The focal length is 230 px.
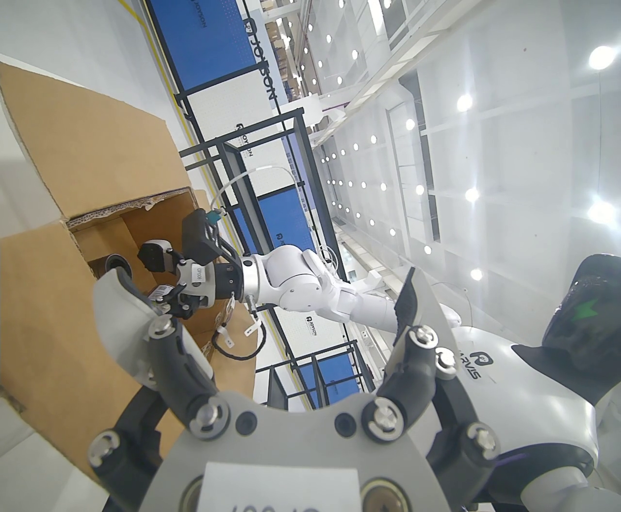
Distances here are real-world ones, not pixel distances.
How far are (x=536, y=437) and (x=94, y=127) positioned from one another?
0.667 m

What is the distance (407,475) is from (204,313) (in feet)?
1.442

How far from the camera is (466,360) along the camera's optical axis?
1.310 feet

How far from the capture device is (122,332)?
0.256 feet

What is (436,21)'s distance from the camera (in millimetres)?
3053

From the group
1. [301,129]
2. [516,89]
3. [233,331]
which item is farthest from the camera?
[516,89]

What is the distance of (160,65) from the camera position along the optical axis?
8.261 ft

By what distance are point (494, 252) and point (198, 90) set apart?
5410 mm

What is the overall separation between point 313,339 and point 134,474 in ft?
13.075

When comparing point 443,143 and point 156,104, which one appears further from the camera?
point 443,143

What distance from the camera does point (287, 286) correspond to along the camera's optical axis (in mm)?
358

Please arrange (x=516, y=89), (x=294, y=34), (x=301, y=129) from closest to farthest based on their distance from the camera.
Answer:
(x=301, y=129) → (x=516, y=89) → (x=294, y=34)

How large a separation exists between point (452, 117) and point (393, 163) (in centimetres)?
150.4

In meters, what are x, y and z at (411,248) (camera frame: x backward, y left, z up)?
(-5.883, -2.937, 0.292)

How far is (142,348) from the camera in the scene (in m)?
0.080

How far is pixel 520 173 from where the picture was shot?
11.038ft

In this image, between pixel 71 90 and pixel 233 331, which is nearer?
pixel 71 90

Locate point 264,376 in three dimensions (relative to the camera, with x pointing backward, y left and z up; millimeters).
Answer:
(-2576, 359, -1299)

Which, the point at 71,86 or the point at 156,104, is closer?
the point at 71,86

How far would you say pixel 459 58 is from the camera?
3.444 metres

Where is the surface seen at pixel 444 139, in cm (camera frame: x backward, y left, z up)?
(-420.6, -277.2, 226.0)

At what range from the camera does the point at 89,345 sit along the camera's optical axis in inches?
6.08

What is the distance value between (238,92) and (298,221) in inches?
69.17
